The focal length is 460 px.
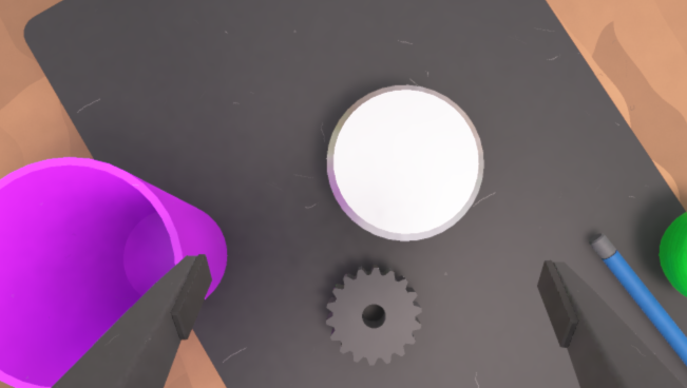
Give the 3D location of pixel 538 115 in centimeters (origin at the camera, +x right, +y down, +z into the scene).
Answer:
(12.0, -4.8, 27.6)

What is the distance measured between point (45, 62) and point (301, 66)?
157 mm

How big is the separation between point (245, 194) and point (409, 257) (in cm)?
10.6

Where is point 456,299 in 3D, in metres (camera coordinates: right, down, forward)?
(0.068, 0.063, 0.271)

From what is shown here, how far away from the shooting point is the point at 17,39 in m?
0.297

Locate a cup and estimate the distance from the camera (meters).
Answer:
(64,264), 0.235 meters

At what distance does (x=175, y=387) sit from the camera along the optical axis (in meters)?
0.278

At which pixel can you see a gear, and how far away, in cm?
(380, 330), 25.4 cm

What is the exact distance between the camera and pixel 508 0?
0.925 ft

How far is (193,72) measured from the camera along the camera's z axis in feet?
0.946

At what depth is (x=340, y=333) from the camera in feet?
0.835

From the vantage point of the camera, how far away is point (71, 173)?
0.638 feet

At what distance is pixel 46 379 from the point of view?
0.183m

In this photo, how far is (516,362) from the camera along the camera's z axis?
0.267 meters

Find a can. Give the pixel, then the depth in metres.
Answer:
[405, 162], 0.243 metres

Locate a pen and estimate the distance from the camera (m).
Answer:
(661,319), 0.256 m

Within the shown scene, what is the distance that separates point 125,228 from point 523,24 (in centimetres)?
26.9

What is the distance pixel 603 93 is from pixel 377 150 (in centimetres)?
15.1
